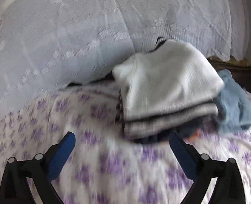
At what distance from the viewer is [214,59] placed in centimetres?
38.3

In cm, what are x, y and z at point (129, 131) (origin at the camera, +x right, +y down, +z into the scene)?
(0.7, 5.1, 19.5)

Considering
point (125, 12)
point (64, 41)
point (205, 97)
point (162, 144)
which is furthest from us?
point (64, 41)

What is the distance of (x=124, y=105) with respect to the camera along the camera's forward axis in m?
0.178

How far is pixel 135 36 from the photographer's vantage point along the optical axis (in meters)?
0.393

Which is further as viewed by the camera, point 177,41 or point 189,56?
point 177,41

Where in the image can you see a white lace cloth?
(86, 35)

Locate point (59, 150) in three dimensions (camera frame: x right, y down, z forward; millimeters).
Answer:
(-52, 39, 74)

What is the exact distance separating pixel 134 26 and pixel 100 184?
503 millimetres

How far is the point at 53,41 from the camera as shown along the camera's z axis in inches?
14.52

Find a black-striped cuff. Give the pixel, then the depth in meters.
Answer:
(166, 76), 0.171 meters

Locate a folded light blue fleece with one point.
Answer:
(235,102)

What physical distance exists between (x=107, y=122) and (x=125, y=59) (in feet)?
0.903

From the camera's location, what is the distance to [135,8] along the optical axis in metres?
0.313

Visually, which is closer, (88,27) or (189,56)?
(189,56)

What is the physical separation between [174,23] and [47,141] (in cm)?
60.4

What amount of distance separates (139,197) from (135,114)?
6.74 inches

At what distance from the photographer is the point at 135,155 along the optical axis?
9.92 inches

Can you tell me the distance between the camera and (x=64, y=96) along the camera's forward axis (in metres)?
0.419

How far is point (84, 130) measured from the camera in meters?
0.299
